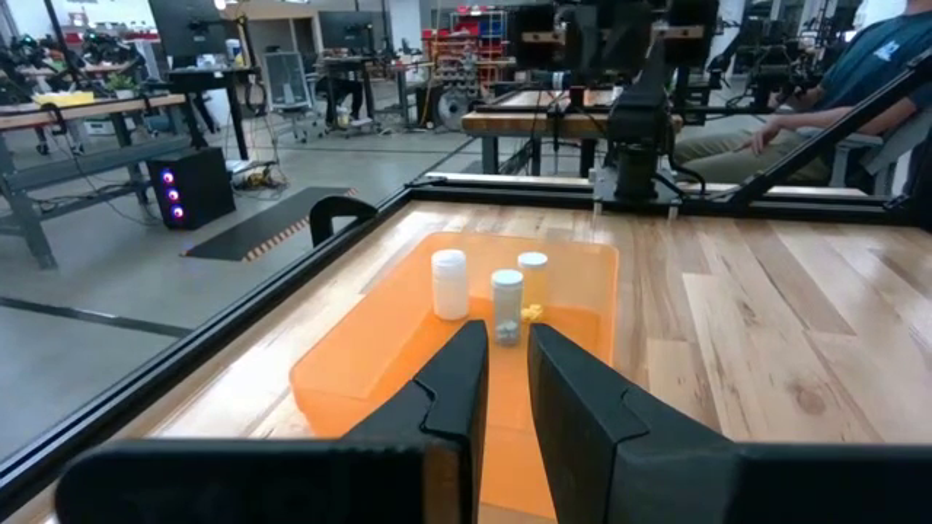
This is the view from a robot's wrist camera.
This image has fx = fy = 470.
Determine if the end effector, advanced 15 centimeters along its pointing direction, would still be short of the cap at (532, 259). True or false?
True
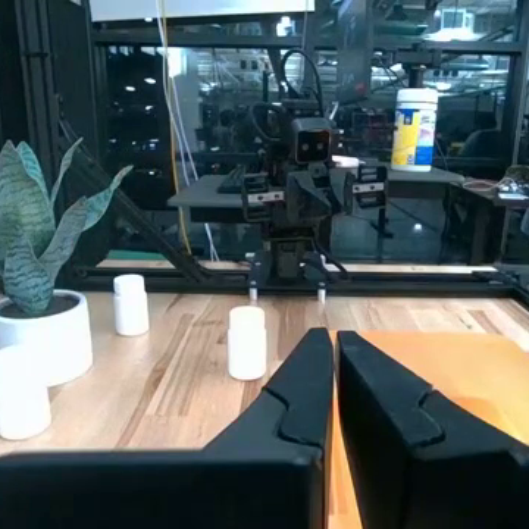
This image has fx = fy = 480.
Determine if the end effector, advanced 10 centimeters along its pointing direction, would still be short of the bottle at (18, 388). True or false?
True
